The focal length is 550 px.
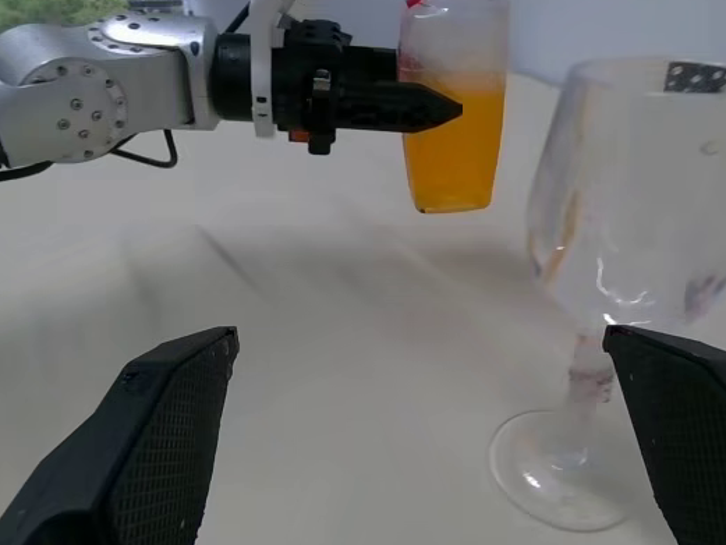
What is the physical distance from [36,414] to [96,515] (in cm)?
26.9

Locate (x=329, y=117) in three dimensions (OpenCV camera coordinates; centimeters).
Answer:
(-1.9, -8.8, 31.5)

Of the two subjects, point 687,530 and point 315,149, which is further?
point 315,149

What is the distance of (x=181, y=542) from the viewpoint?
0.239 feet

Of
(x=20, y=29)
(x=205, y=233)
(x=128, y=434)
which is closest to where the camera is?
(x=128, y=434)

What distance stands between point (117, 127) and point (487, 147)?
0.713 feet

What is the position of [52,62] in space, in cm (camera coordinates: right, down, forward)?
(-15.4, -10.4, 27.5)

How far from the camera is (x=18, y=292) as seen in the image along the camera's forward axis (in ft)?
1.23

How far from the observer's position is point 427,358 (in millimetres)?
314

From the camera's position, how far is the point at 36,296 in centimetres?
36.9

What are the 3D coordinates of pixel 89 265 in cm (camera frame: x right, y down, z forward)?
(-20.1, -0.5, 40.3)

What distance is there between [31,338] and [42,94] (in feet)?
0.48

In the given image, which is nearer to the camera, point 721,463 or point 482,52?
point 721,463

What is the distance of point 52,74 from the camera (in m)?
0.28

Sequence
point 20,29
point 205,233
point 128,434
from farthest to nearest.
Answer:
1. point 205,233
2. point 20,29
3. point 128,434

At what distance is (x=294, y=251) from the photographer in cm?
42.1

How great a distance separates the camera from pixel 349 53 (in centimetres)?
31.6

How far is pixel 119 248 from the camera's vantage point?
425 mm

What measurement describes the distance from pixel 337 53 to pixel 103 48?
0.407 ft

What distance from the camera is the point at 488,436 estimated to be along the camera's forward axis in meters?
0.27

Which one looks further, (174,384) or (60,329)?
(60,329)

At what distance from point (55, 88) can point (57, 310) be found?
0.15m

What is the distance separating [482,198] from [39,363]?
11.52 inches
